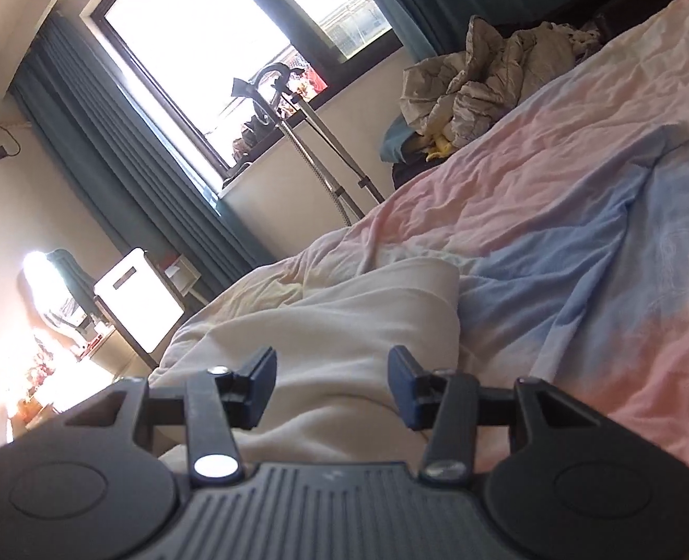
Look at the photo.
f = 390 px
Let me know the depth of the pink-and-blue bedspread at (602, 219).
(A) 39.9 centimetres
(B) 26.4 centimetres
(B) 26.4 centimetres
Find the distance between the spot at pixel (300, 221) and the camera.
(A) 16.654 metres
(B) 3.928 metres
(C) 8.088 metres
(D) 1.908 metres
(D) 1.908 metres
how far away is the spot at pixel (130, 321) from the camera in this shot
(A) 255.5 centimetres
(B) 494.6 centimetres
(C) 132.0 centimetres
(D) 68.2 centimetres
(C) 132.0 centimetres
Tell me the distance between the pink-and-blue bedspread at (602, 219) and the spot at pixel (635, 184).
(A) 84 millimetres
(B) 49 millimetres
(B) 49 millimetres
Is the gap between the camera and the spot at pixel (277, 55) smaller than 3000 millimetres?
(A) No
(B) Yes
(B) Yes
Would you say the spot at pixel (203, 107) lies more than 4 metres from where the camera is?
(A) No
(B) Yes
(A) No
